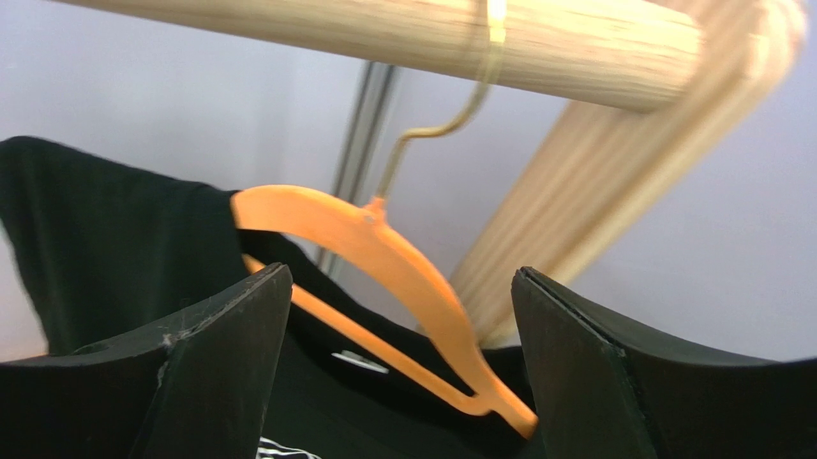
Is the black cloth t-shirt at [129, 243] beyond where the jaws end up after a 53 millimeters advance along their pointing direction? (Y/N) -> N.
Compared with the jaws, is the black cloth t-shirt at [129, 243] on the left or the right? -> left
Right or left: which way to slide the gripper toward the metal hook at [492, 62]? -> right
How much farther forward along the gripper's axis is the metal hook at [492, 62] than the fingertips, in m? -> 0.006
